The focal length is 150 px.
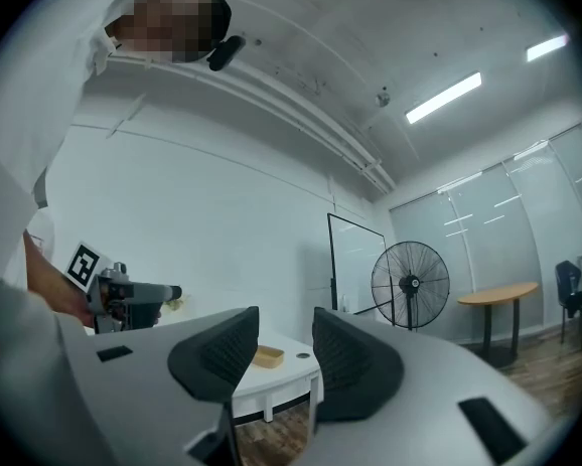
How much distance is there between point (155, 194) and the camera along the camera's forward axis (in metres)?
0.819

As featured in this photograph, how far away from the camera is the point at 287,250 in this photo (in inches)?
53.27

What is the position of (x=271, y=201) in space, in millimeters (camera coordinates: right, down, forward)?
(-184, -293, 1400)

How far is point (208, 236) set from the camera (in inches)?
38.76

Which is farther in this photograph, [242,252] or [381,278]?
[381,278]

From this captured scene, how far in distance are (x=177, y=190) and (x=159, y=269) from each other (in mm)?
559

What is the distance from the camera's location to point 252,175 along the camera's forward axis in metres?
1.353

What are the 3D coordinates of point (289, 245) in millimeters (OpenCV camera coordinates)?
(-13, 111, 1382)

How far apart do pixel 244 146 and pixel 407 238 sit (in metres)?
2.856

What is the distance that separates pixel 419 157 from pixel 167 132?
12.340 feet

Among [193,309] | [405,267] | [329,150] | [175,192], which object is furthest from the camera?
[329,150]

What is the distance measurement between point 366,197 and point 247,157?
8.030 feet

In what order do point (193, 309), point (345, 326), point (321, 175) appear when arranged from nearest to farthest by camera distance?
point (345, 326), point (193, 309), point (321, 175)

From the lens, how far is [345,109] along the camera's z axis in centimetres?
206.4

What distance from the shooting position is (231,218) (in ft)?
3.673

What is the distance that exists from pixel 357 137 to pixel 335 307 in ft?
8.144

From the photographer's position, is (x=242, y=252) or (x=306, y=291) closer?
(x=242, y=252)

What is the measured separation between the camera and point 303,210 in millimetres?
1626

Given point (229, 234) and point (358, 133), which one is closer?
point (229, 234)

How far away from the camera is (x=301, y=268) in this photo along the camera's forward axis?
1387mm

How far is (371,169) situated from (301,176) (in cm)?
129.2

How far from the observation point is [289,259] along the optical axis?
1336 millimetres

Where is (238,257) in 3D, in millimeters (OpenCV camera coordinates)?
(-386, 178, 1071)
